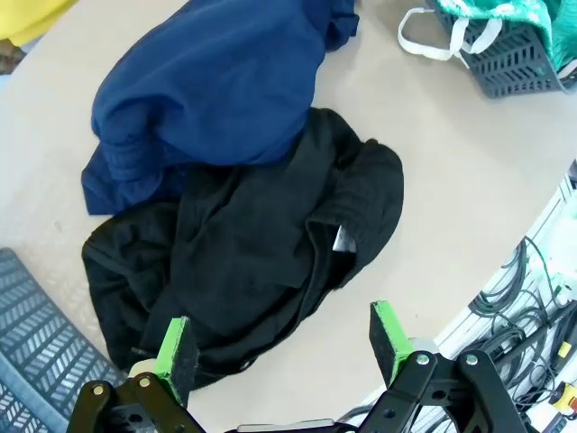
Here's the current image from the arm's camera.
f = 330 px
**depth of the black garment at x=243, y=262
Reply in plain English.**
The range from the camera to the black garment at x=243, y=262 is 0.231 m.

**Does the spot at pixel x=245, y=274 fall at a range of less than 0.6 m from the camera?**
yes

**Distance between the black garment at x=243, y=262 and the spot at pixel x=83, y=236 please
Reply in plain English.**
The spot at pixel x=83, y=236 lies at a distance from the black garment at x=243, y=262 of about 0.197 m.

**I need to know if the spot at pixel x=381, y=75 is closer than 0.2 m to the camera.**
no

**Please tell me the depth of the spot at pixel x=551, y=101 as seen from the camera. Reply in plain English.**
The spot at pixel x=551, y=101 is at a depth of 0.353 m.

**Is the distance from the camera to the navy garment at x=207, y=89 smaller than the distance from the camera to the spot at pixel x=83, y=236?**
yes

